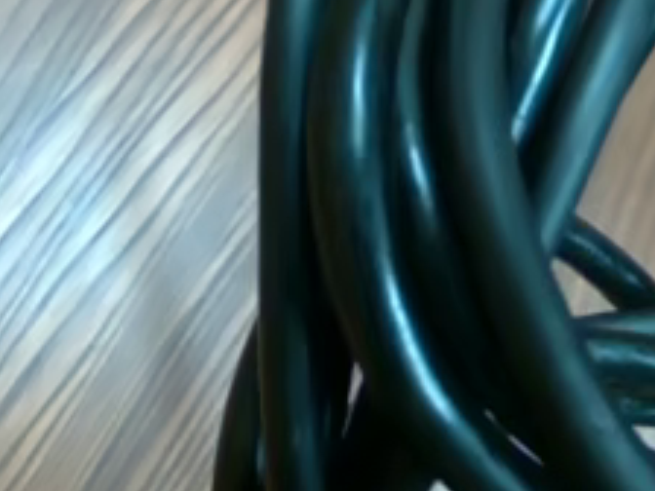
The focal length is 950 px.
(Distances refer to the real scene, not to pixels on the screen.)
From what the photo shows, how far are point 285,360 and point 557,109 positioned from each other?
0.025m

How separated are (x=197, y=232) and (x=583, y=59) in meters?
0.255

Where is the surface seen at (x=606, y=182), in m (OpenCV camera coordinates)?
(0.102, -0.023, 0.349)

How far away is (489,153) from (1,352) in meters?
0.261

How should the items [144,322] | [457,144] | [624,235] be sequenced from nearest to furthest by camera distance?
1. [457,144]
2. [144,322]
3. [624,235]

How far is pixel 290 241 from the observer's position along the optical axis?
6.5 cm

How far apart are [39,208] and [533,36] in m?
0.259

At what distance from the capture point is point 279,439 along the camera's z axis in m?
0.068

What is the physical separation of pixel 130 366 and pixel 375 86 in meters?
0.254

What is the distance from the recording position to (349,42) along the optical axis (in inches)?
2.36

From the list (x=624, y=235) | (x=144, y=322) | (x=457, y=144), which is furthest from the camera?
(x=624, y=235)

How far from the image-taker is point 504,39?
0.061 metres

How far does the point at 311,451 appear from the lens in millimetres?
68

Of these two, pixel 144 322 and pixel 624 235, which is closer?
pixel 144 322

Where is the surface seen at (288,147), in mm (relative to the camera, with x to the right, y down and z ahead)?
(-3, -7, 63)

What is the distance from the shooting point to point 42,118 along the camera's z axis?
0.303m

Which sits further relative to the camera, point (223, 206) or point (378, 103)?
point (223, 206)

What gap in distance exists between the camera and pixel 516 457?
6.1cm

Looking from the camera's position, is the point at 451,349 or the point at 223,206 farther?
the point at 223,206

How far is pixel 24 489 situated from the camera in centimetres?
28.8

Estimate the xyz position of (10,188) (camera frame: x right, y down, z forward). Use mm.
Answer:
(-100, -18, 297)

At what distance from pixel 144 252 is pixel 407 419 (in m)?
0.254

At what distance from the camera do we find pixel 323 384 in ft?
0.220
